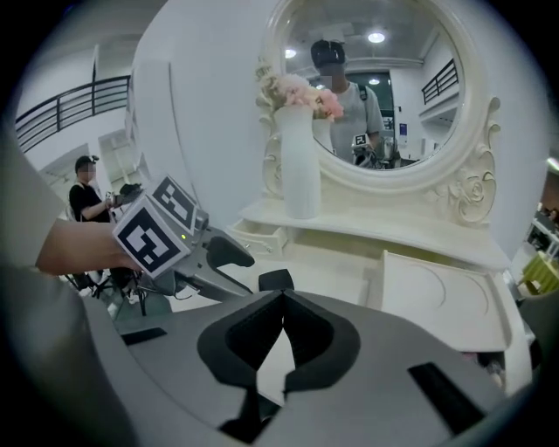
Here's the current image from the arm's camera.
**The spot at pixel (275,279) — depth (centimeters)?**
24.9 cm or so.

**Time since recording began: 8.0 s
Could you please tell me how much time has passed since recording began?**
8.0 s

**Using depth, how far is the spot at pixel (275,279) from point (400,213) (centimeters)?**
Around 32.8 cm.

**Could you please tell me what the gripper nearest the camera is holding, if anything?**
Nothing, it appears empty.

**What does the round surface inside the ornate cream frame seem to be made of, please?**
It seems to be made of reflective mirror glass.

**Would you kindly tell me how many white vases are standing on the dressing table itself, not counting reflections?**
One vase.

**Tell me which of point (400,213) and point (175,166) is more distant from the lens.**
Point (175,166) is the farther one.

